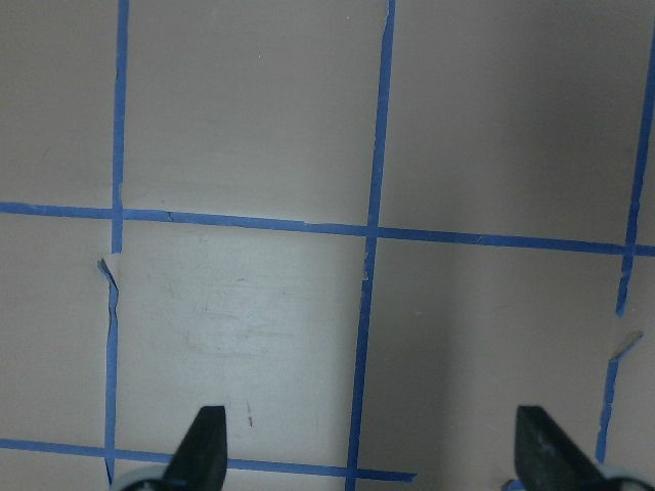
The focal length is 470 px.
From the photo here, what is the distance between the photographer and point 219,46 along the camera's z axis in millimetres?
427

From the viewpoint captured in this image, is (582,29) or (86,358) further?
(86,358)

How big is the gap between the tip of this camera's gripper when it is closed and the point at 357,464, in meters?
0.341

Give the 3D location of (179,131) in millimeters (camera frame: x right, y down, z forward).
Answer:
(-140, -104, 434)

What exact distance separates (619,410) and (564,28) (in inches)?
14.27

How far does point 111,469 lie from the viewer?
466 millimetres

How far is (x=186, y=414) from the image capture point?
0.460 m

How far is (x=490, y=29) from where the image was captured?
1.386 ft

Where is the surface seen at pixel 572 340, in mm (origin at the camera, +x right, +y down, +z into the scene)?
(228, 91, 449)

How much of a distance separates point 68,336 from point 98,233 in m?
0.105

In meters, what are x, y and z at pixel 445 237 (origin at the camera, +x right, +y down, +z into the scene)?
(0.106, -0.006, 0.440)

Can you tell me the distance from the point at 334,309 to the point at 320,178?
12.3 cm

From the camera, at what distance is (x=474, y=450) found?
0.460m

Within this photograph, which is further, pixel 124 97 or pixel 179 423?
pixel 179 423

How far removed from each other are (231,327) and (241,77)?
0.233 metres

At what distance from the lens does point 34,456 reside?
1.530ft

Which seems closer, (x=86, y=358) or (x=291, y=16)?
(x=291, y=16)

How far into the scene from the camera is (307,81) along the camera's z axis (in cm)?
42.9

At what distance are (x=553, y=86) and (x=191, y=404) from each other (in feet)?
1.476

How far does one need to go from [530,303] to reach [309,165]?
0.244 metres

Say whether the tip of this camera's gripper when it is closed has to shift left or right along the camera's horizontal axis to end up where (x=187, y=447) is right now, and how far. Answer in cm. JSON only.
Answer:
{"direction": "left", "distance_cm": 4.9}

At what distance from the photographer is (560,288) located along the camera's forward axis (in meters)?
0.444

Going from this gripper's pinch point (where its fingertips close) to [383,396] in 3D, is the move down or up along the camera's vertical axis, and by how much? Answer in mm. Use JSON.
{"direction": "down", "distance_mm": 88}

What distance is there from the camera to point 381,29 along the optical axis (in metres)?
0.423

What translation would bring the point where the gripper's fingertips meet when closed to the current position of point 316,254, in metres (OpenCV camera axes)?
(-0.026, -0.050, 0.282)
